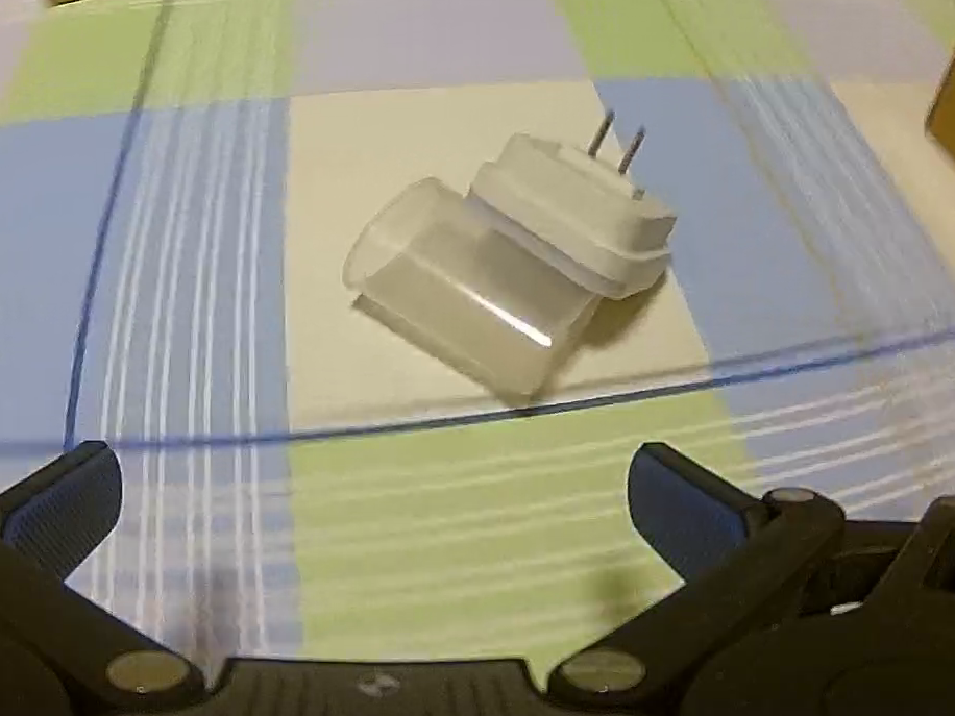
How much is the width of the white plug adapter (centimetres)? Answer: 3.6 centimeters
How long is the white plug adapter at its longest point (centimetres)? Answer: 6.6 centimeters
